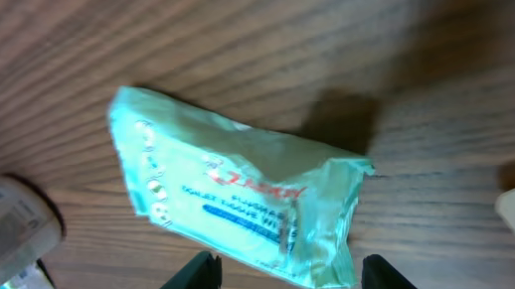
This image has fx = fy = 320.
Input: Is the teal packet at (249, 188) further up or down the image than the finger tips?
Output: up
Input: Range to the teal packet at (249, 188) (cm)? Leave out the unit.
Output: 12.4
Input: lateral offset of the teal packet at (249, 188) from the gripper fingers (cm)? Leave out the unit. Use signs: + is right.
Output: -1.9
